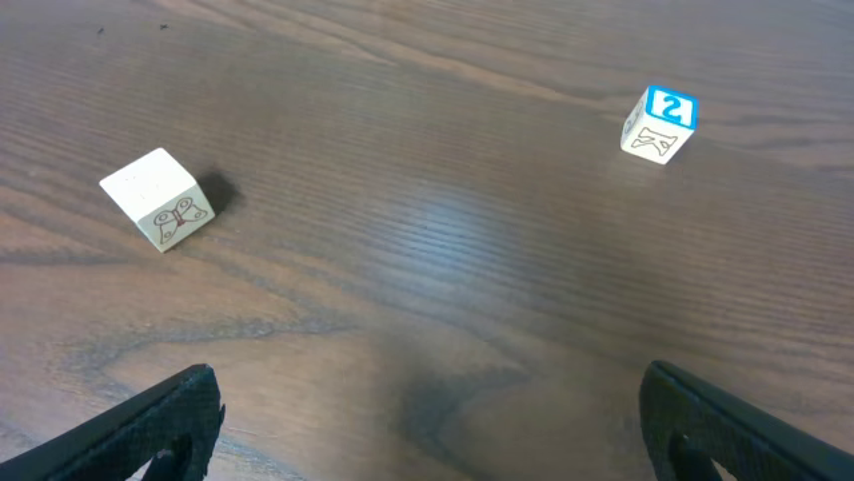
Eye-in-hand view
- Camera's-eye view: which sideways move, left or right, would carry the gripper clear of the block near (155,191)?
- right
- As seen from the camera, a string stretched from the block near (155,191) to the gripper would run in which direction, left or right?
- right
